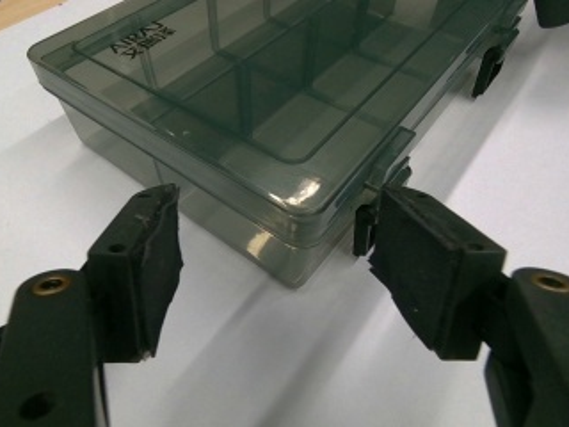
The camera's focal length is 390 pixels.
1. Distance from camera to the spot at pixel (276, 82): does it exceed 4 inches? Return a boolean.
true
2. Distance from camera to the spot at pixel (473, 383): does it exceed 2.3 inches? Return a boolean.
true
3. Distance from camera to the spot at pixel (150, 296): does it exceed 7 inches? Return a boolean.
false
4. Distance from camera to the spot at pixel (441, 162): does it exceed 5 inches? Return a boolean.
true
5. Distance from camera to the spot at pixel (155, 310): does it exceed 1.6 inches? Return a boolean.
true
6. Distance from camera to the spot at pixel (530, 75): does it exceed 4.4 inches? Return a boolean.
true
